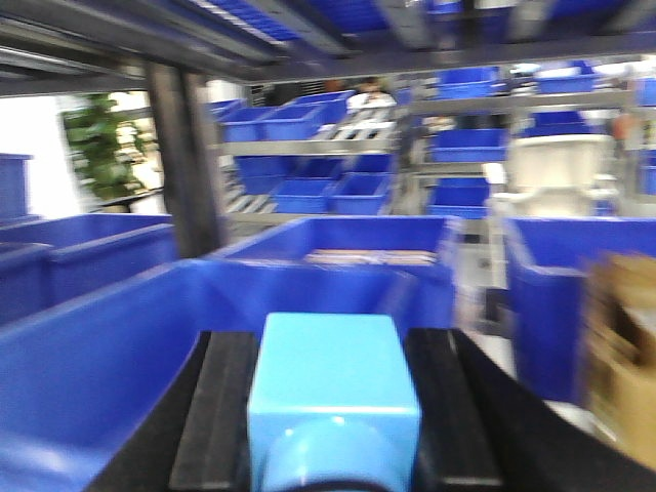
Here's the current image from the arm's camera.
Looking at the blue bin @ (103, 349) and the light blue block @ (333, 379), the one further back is the blue bin.
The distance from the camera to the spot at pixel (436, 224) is 105.4 cm.
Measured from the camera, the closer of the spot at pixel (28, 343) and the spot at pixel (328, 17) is the spot at pixel (28, 343).
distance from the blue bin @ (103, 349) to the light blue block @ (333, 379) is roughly 51.0 cm
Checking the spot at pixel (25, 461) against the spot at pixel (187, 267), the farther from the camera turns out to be the spot at pixel (187, 267).
